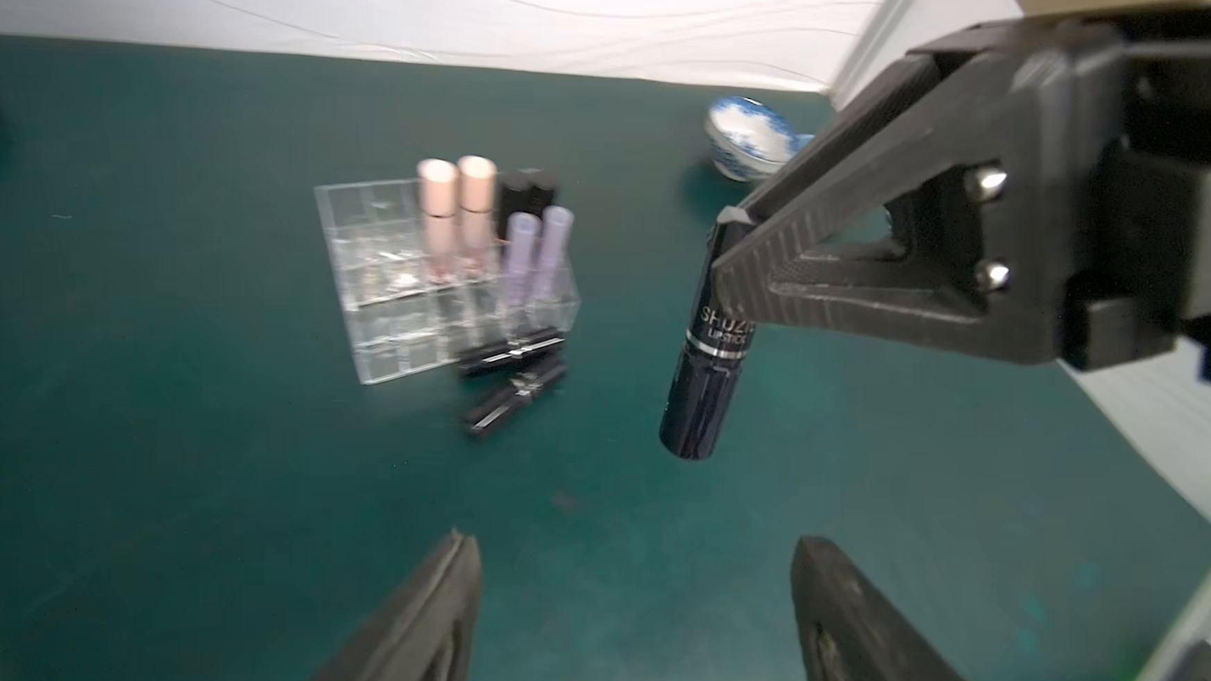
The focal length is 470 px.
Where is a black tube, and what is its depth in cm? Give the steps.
Pixel: (715, 346)
Opposite edges: (688, 327), (749, 343)
Apparent size = sqrt((749 - 688)^2 + (343 - 327)^2) = 63 px
Real size ≈ 1.9 cm
Depth = focal length * real size / apparent size = 470 * 1.9 / 63 = 14.2 cm
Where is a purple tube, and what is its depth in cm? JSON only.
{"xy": [558, 219], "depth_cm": 31.5}
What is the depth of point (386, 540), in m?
0.259
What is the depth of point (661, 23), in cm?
59.9
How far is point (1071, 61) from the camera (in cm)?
7.8
